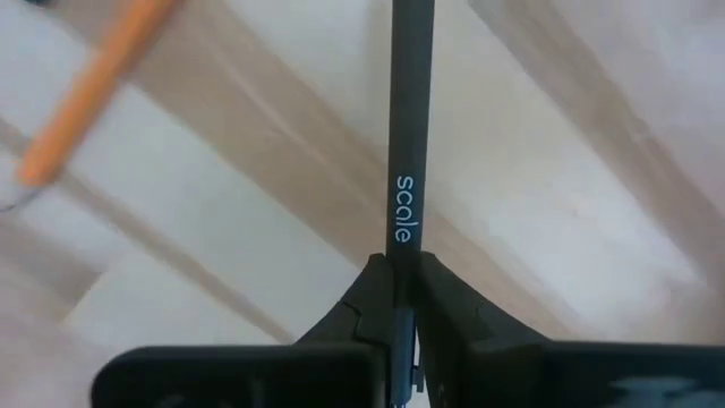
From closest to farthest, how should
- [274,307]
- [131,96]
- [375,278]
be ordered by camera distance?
[375,278]
[131,96]
[274,307]

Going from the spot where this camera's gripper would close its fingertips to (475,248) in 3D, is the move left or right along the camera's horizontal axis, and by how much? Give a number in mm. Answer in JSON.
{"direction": "right", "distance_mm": 32}

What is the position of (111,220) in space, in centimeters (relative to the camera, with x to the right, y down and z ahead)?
(-8.5, 0.4, 12.4)

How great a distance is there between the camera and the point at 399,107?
0.092 meters

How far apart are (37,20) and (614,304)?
22.6cm

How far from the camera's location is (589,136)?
13.2 centimetres

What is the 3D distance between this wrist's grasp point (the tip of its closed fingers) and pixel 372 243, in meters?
0.028

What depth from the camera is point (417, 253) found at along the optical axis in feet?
0.329

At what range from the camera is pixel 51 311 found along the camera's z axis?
13.1cm

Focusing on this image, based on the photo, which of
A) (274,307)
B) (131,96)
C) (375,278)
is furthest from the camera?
(274,307)

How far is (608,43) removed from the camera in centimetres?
12.4

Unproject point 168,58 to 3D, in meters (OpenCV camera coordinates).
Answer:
(-0.060, -0.046, 0.112)

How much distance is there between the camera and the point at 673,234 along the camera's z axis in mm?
147

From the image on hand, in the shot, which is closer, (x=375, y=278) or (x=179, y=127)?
(x=375, y=278)

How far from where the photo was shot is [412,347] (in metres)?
0.105

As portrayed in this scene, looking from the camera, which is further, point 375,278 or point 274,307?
point 274,307

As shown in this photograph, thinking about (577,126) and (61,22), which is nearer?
(61,22)

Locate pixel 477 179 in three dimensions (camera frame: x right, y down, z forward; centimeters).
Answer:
(4.1, -1.0, 13.3)

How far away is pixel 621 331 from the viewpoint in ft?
0.520

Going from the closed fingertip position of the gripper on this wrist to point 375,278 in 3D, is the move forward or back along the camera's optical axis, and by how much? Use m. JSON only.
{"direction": "back", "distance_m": 0.021}

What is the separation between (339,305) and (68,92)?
0.354 ft

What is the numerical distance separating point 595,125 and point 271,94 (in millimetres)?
114

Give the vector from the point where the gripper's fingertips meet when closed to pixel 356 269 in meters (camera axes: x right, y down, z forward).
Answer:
(-0.013, 0.005, 0.029)

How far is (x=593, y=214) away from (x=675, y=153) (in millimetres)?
37

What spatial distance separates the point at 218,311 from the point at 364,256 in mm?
58

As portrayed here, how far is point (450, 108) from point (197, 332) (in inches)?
4.86

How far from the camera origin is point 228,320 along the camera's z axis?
0.139m
